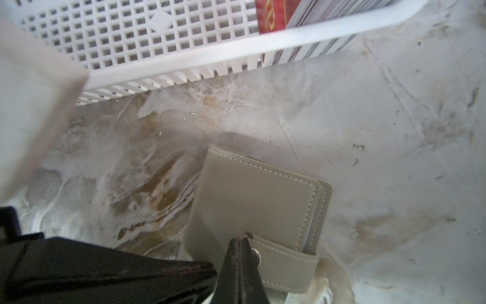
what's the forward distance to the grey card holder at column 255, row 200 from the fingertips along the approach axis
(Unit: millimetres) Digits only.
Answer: 16
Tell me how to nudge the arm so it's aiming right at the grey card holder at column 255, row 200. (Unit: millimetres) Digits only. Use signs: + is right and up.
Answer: +9, +19
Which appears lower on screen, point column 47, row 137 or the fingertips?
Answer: the fingertips
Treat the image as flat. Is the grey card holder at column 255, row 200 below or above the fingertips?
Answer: above
